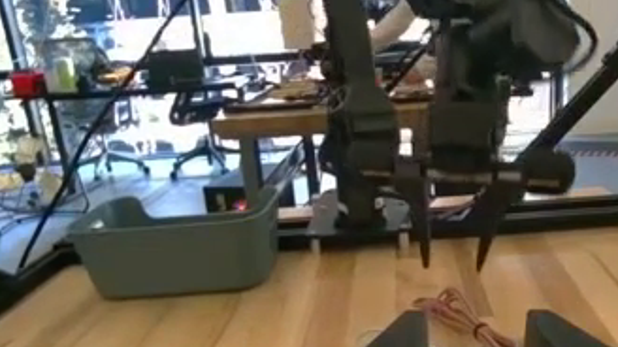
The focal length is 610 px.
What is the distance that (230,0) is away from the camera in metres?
4.384

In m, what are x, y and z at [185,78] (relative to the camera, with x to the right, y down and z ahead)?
(-0.780, -0.610, 4.306)

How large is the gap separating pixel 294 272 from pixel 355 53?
0.254 m

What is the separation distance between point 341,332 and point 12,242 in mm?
3829

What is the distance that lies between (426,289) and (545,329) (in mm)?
533

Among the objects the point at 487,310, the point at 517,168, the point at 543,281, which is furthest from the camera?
the point at 543,281

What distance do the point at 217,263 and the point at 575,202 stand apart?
0.459m

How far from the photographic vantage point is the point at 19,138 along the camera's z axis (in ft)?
15.328

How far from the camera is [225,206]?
9.740ft

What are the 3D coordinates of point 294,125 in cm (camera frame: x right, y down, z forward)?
(-3.8, -15.7, 211.9)

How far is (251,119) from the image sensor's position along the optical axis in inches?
86.19

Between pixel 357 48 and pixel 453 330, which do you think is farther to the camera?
pixel 357 48

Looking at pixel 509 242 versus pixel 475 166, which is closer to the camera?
pixel 475 166

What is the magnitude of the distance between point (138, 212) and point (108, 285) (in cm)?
14.2

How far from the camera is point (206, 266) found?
664mm

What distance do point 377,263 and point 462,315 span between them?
18.1 cm

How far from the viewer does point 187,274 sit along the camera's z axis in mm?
668

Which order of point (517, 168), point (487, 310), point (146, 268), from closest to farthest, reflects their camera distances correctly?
point (517, 168), point (487, 310), point (146, 268)

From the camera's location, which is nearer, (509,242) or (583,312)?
(583,312)

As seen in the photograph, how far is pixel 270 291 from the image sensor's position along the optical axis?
2.160 feet

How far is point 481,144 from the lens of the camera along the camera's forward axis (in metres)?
0.483

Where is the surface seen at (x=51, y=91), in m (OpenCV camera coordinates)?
(-1.640, -0.515, 4.421)

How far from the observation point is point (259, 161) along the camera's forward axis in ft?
7.330
